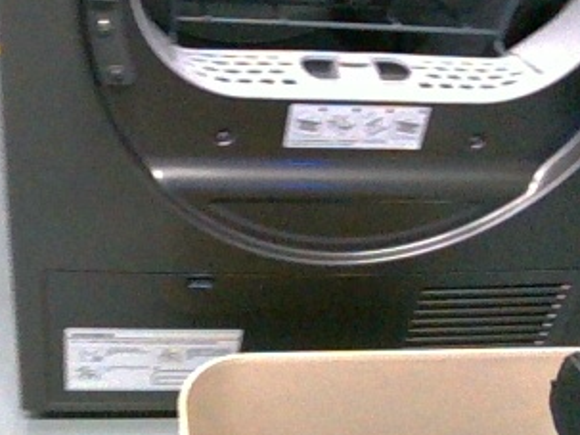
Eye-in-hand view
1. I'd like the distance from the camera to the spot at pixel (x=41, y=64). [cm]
The spot at pixel (x=41, y=64) is at a depth of 55.3 cm.
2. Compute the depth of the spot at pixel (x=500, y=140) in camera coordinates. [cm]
The range from the camera to the spot at pixel (x=500, y=140) is 69.3 cm.
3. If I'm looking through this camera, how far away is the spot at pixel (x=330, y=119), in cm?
The spot at pixel (x=330, y=119) sits 64.8 cm from the camera.
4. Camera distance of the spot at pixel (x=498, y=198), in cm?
The camera is separated from the spot at pixel (x=498, y=198) by 71.6 cm.
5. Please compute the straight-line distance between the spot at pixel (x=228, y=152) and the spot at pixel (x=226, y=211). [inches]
A straight line from the spot at pixel (x=228, y=152) to the spot at pixel (x=226, y=211) would be 2.0 in long.
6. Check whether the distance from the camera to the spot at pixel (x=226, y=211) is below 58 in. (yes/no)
Yes
